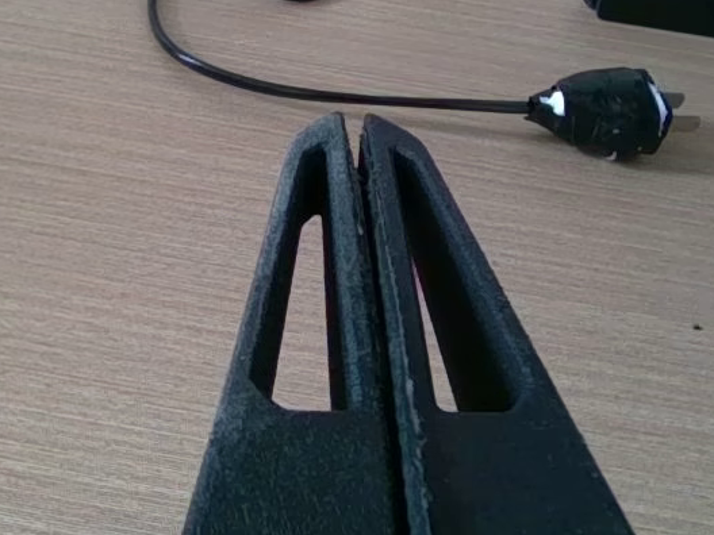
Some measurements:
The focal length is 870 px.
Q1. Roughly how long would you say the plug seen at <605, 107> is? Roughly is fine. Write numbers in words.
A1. two inches

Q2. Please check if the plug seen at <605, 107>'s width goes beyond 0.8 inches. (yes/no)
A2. yes

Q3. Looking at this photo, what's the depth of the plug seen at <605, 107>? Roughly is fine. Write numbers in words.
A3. twelve inches

